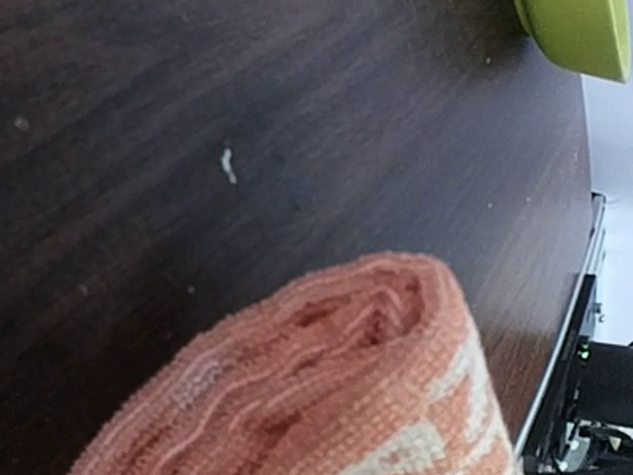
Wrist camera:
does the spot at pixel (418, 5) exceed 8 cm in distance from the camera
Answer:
yes
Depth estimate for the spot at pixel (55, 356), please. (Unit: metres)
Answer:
0.073
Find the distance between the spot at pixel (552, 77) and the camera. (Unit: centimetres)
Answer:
30.8
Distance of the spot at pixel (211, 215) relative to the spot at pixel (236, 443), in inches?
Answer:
1.7
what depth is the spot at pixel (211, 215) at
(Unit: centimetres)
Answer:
9.6
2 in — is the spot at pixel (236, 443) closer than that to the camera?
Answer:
no
